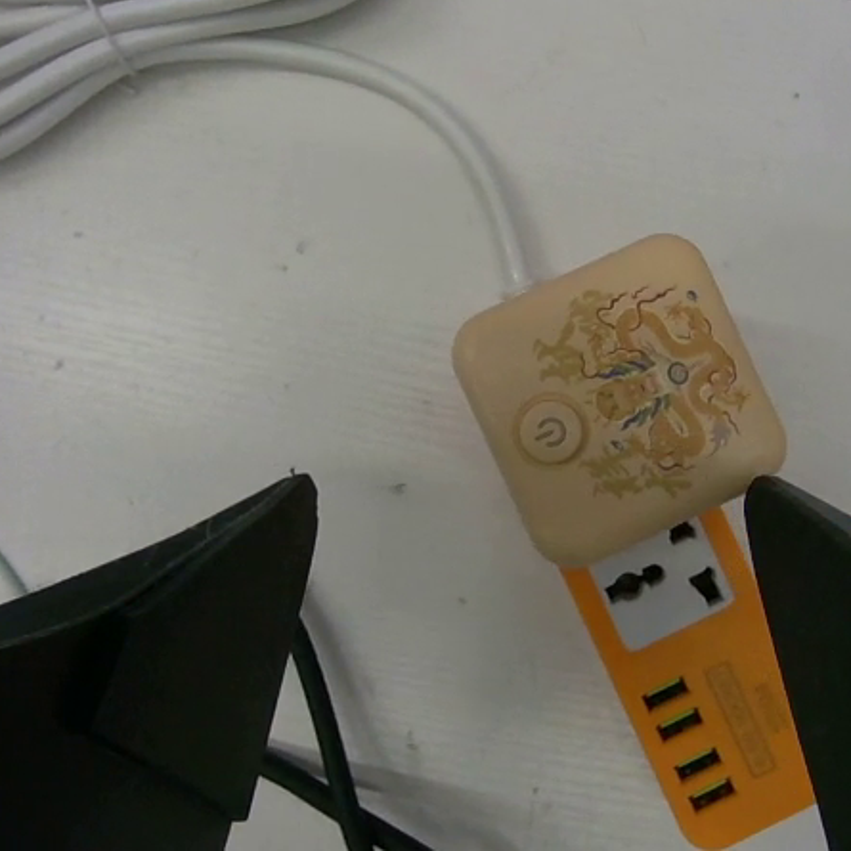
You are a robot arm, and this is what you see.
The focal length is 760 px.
Prompt: You're trying to reach the orange power strip. Move left or right?
Response: right

Prompt: What's the lateral misalignment of the beige cube plug relative to the jaws in m?
Response: right: 0.019m

Prompt: what's the forward distance to the beige cube plug from the fingertips along the gripper's axis
I need it in m.
Response: approx. 0.012m

